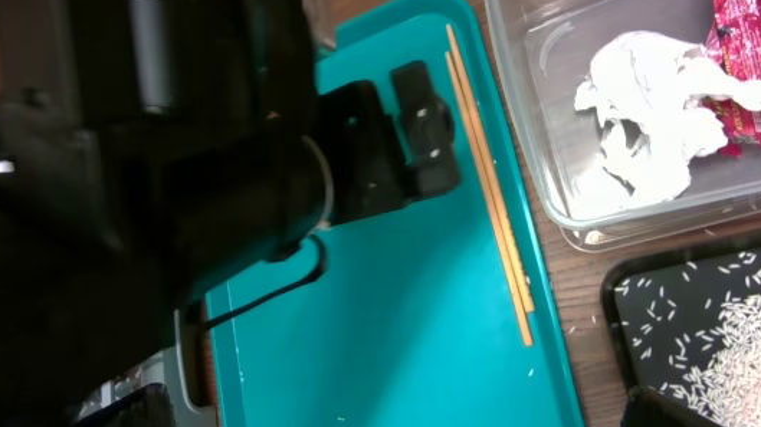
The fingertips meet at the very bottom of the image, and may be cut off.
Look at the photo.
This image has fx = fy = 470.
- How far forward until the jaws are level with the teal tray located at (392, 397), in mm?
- 216 mm
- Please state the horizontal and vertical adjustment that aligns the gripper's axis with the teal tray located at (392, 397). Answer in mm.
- 5 mm left, 200 mm down
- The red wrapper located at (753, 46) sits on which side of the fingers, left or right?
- right
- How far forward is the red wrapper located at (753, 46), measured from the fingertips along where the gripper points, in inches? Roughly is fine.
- 9 in
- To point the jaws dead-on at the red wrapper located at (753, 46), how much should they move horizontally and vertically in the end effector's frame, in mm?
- 214 mm right, 61 mm up
